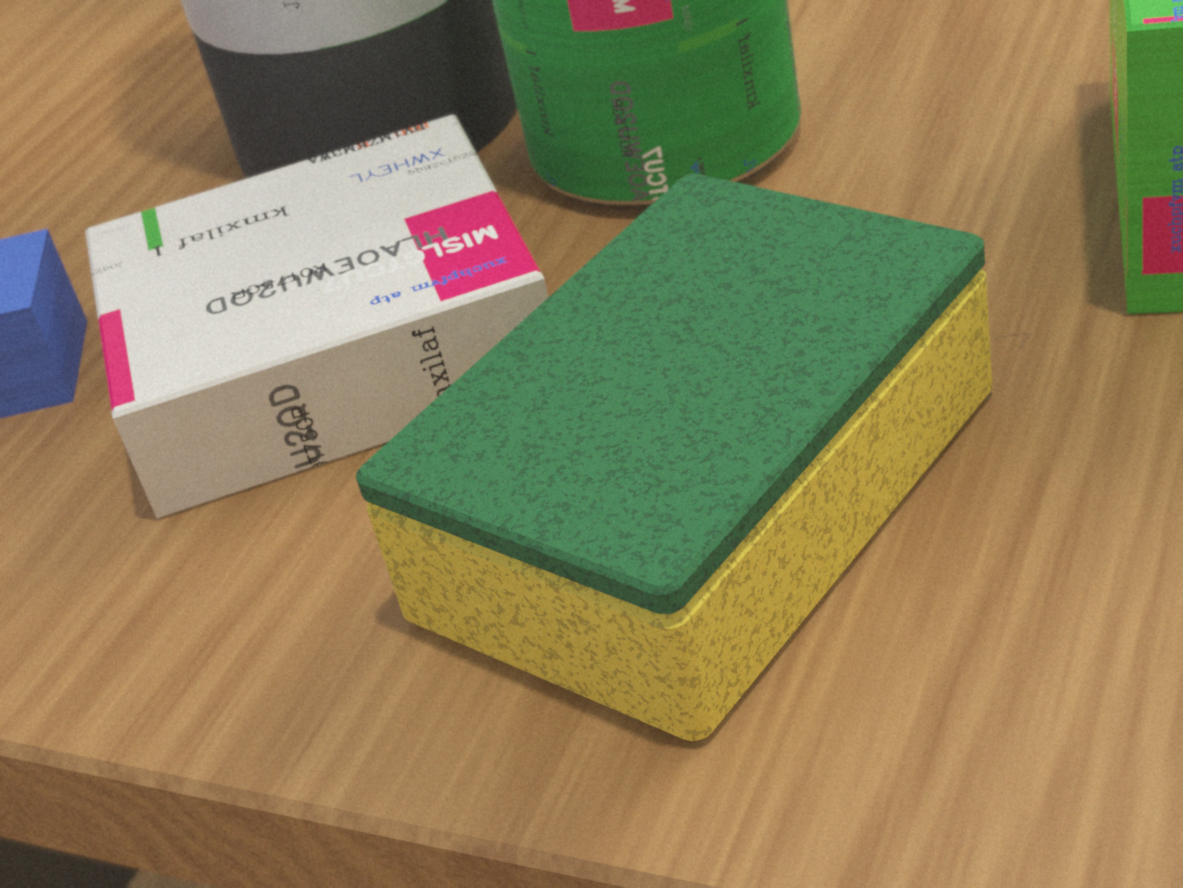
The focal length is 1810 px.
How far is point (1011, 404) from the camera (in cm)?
33.9
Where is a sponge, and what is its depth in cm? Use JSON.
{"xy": [684, 445], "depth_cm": 29.1}
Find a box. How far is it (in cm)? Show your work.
Location: (303, 310)
Endpoints: (106, 378), (523, 241)
Span in pixels = sqrt((523 - 106)**2 + (378 - 241)**2) = 439 px
Physical span ~ 8.6 cm
Distance = focal length * physical span / span in pixels = 1810 * 8.6 / 439 = 35.5 cm
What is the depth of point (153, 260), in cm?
38.5
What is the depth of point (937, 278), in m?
0.314
